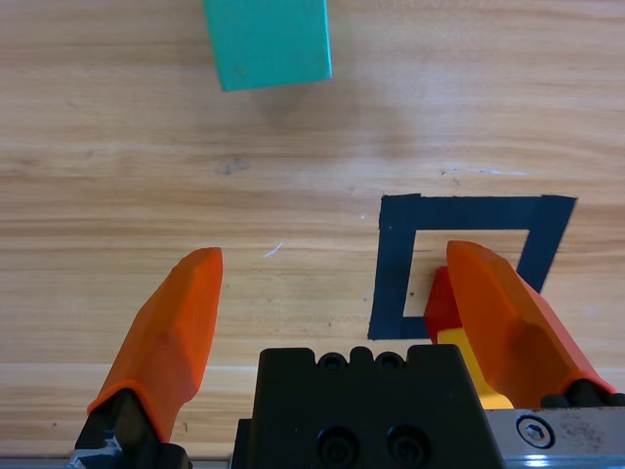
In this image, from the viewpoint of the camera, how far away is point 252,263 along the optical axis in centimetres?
22.3

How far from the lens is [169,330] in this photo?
9.6 centimetres

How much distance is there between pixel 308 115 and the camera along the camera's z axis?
181 mm

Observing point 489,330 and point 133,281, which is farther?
point 133,281

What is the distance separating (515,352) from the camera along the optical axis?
9.4 centimetres

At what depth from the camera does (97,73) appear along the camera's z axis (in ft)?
0.565

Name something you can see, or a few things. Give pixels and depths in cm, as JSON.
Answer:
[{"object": "green cube", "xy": [266, 41], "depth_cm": 12.9}, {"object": "tape square", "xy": [395, 265], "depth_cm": 22.3}, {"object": "red cube", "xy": [441, 306], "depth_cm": 21.6}]

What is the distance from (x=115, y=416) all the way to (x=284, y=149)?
0.141 m

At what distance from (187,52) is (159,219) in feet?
0.288

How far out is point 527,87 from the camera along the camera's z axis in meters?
0.173

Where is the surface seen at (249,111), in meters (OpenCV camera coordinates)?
(-0.029, -0.059, 0.180)

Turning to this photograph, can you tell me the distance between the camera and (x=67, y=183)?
199mm

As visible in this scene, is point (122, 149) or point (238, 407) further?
point (238, 407)

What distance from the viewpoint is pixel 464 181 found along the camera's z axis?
7.72 inches

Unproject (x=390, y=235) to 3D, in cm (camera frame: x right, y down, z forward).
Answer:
(4.3, -0.1, 21.3)

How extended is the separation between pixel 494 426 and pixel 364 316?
17.5 centimetres

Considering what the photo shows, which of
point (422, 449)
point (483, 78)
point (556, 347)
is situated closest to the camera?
point (422, 449)

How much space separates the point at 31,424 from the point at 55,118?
0.260 meters
